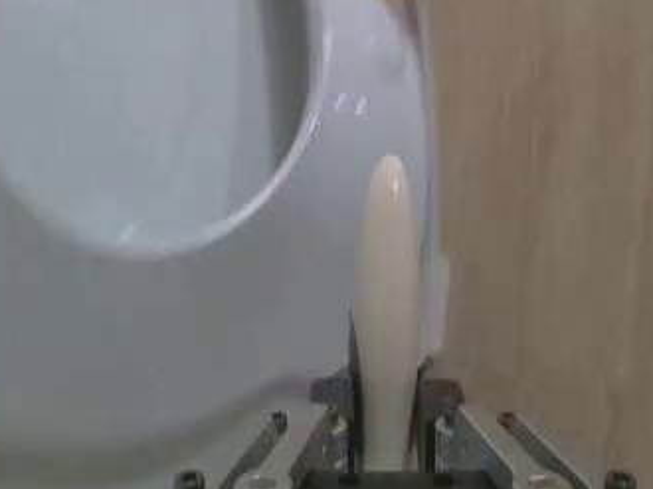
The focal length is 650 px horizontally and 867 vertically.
<question>I want to know how far the surface at (519, 169) is from the camera.</question>
<answer>67.3cm</answer>
<question>Which one is less deep in the scene, the surface at (99, 56) or the surface at (503, 121)?</question>
<answer>the surface at (99, 56)</answer>
<question>depth of the surface at (123, 317)</question>
<answer>28.8cm</answer>
